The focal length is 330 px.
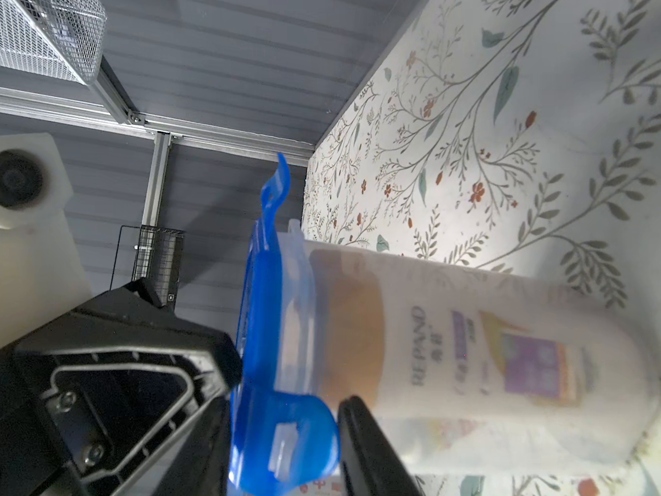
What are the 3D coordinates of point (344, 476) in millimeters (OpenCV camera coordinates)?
(2, 44, 74)

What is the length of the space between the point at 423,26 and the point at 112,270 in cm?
76.3

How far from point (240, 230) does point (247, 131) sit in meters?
0.230

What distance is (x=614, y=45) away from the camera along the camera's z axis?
16.2 cm

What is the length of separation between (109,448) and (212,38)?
51.1 cm

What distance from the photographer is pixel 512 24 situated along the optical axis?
0.221m

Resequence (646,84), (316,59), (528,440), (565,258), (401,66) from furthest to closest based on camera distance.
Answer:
(316,59)
(401,66)
(565,258)
(646,84)
(528,440)

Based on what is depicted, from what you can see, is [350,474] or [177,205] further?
[177,205]

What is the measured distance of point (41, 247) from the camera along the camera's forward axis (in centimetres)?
12.3

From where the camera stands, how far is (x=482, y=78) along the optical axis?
24.5 cm

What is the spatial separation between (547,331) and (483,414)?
0.125 feet

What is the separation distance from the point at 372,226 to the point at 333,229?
6.35 inches

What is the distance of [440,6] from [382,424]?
0.331 metres

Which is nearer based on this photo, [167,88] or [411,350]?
[411,350]

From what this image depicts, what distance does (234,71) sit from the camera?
1.782ft

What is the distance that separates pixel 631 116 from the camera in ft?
0.506

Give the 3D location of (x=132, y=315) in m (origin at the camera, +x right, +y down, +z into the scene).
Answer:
(-0.072, 0.023, 0.115)

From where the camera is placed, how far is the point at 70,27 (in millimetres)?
302

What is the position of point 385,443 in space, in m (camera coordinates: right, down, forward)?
(0.011, 0.037, 0.074)

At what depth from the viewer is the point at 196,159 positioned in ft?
2.608

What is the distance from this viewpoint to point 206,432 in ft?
0.262

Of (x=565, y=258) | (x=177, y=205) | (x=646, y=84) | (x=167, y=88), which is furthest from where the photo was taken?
(x=177, y=205)
